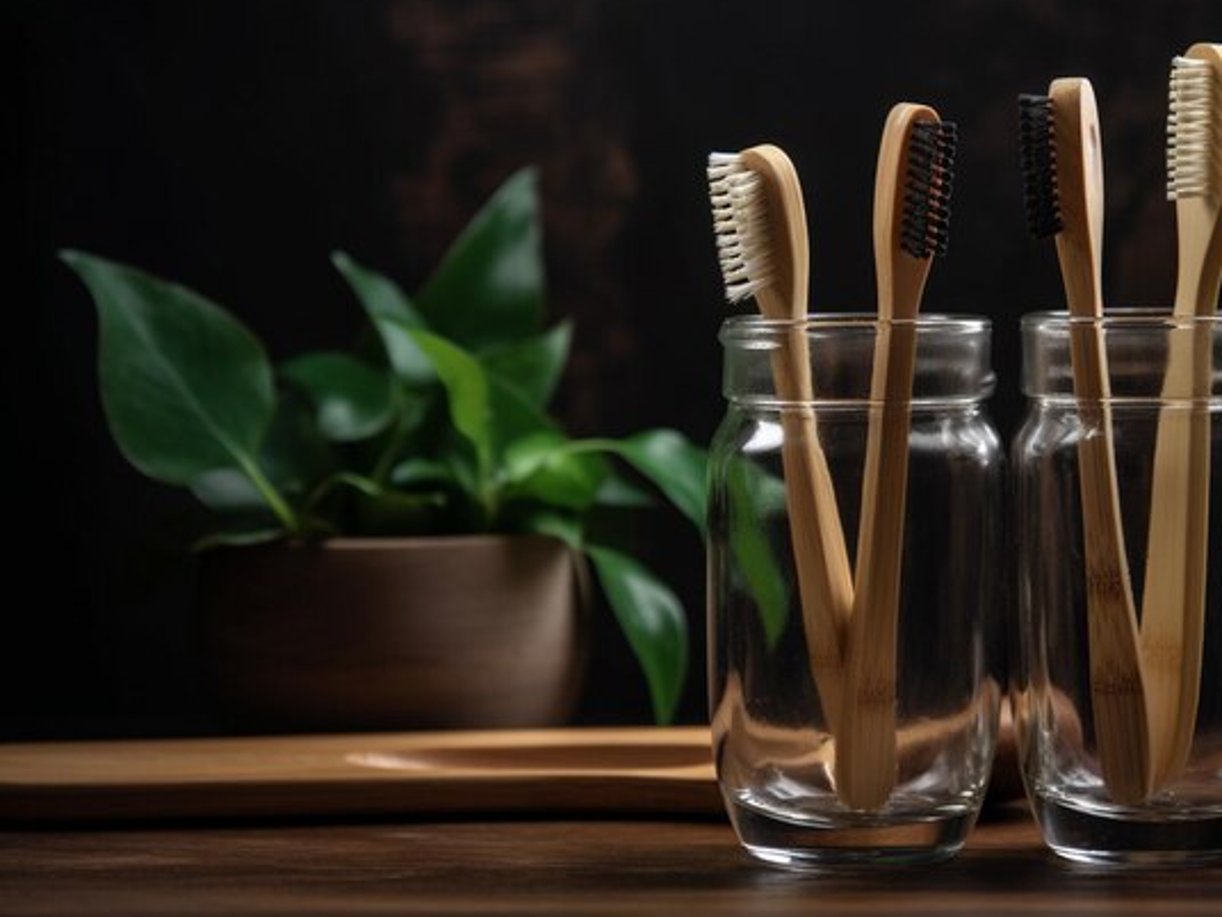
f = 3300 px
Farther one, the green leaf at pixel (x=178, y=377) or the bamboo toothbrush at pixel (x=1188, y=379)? the green leaf
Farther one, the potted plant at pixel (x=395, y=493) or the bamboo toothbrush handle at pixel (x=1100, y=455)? the potted plant
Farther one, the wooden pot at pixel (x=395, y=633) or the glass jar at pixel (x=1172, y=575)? the wooden pot
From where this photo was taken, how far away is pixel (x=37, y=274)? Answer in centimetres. 120.2 centimetres
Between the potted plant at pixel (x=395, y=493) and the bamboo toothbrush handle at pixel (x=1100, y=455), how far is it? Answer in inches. 12.1 inches
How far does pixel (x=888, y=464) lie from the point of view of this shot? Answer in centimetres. 82.8 centimetres
